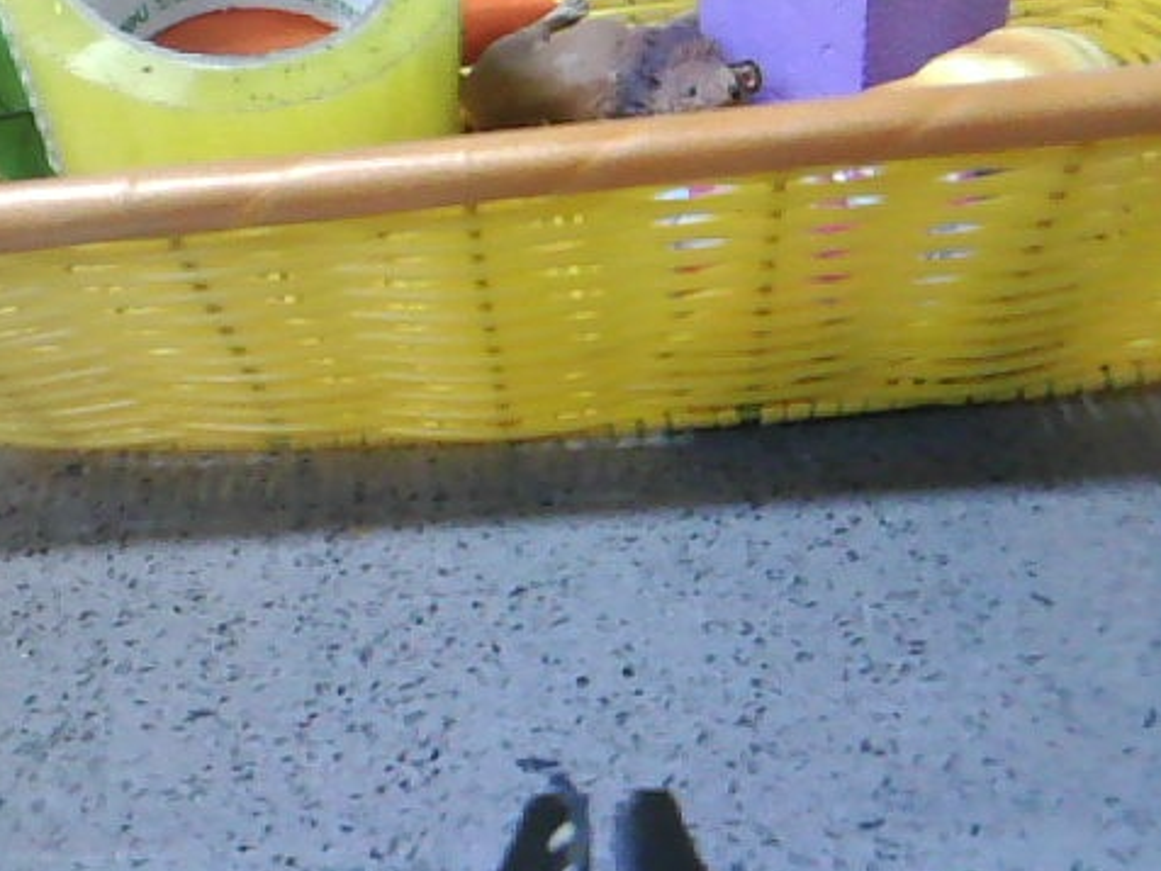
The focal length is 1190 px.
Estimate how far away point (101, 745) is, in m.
0.188
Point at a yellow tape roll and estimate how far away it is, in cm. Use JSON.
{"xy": [125, 103], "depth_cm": 26.6}
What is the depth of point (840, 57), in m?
0.306
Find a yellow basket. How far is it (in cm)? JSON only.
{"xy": [887, 249], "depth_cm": 19.0}
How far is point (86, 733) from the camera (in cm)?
19.0
